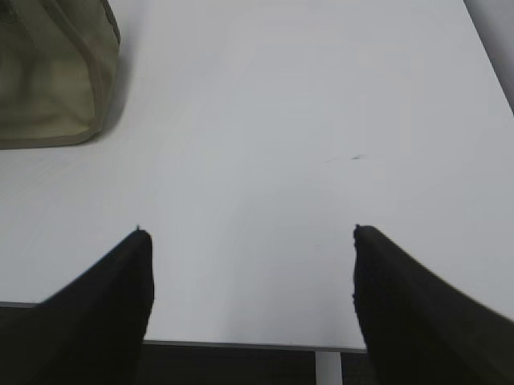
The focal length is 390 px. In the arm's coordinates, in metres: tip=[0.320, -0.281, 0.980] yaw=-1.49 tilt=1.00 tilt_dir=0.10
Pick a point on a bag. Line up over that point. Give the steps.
Bag: pixel (59, 44)
Spot straight below the gripper: (257, 363)
Offset right in the picture ≈ -0.170 m
Offset up in the picture ≈ 0.249 m
Picture right, in the arm's axes = (cos(yaw), sin(yaw)) = (cos(-1.49), sin(-1.49)) = (0.081, -0.997)
Picture up, in the arm's axes = (-sin(yaw), cos(yaw)) = (0.997, 0.081)
Move = offset right × picture right + offset up × picture up = -0.170 × (0.081, -0.997) + 0.249 × (0.997, 0.081) = (0.234, 0.190) m
New position = tip + move = (0.320, -0.281) + (0.234, 0.190) = (0.554, -0.091) m
Distance to move = √(0.234² + 0.190²) = 0.301 m
Already lined up (within 0.02 m)? 0.301 ≥ 0.02, so no
